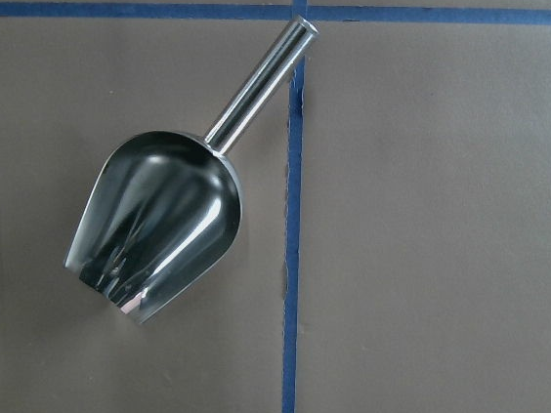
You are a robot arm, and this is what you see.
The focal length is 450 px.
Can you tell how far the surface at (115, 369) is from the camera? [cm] 35.2
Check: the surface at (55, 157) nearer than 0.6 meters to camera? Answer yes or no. yes
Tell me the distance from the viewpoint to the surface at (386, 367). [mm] 344
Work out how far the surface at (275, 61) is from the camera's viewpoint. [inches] 10.6
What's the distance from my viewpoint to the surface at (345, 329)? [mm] 341
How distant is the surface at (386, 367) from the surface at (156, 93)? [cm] 26.7
